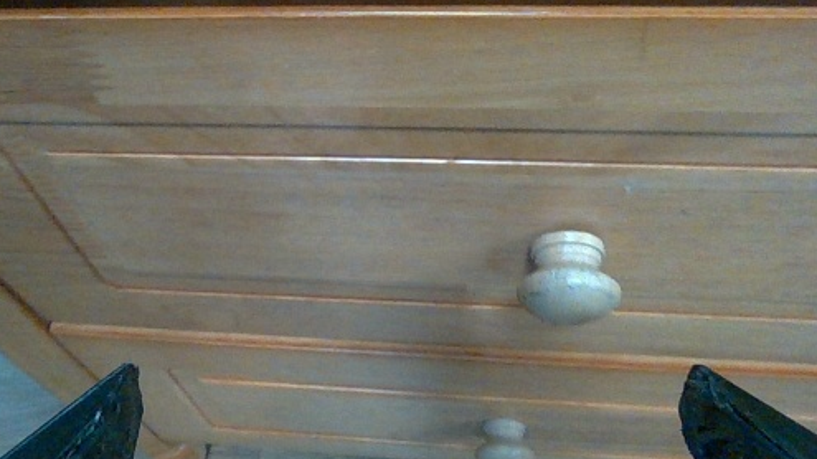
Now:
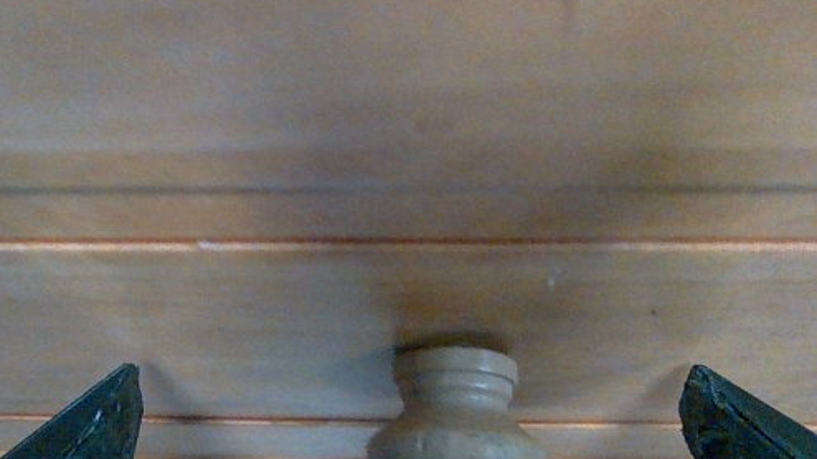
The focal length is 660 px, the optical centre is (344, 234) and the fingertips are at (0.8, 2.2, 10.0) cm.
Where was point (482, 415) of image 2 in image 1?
[586, 265]
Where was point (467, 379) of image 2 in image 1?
[577, 248]
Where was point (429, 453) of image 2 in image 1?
[559, 279]
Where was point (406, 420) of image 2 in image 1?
[542, 267]
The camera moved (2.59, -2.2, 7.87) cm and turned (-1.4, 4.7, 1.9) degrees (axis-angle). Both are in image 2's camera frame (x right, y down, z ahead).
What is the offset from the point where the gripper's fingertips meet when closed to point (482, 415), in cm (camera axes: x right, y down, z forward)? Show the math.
Match in image 1: (586, 265)
Lens distortion: small
Corrected for the turn = (586, 265) rotated by (1.4, -4.7, -1.9) degrees = (527, 241)
Disparity in y = 241 - 415 = -174 px
Pixels from centre = 241 - 234 = 7 px
Depth = (focal length * move down - pixels from centre * move ahead) / disparity = (660 * (-2.2) - 7 * 7.87) / (-174) = (-1452 - 55.09) / (-174) = -1507.09 / (-174) = 8.7 cm
Right of the camera = (x - centre x) * depth / focal length = (482 - 344) * 8.7 / 660 = 1.8 cm
Down from the camera = (y - centre y) * depth / focal length = (415 - 234) * 8.7 / 660 = 2.4 cm
Offset = (right, down, depth) - fingertips = (1.8, 2.4, 8.7) - (0.8, 2.2, 10.0) = (1.0, 0.2, -1.3) cm
Is that point where the fingertips would close? yes
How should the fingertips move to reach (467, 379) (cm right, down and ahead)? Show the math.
Match in image 1: (577, 248)
Lens distortion: small
Corrected for the turn = (577, 248) rotated by (1.4, -4.7, -1.9) degrees = (518, 225)
Disparity in y = 225 - 379 = -154 px
Pixels from centre = 225 - 234 = -9 px
Depth = (focal length * move down - pixels from centre * move ahead) / disparity = (660 * (-2.2) - (-9) * 7.87) / (-154) = (-1452 - (-70.83)) / (-154) = -1381.17 / (-154) = 9.0 cm
Right of the camera = (x - centre x) * depth / focal length = (467 - 344) * 9.0 / 660 = 1.7 cm
Down from the camera = (y - centre y) * depth / focal length = (379 - 234) * 9.0 / 660 = 2.0 cm
Offset = (right, down, depth) - fingertips = (1.7, 2.0, 9.0) - (0.8, 2.2, 10.0) = (0.9, -0.2, -1.0) cm
Is that point where the fingertips would close? yes
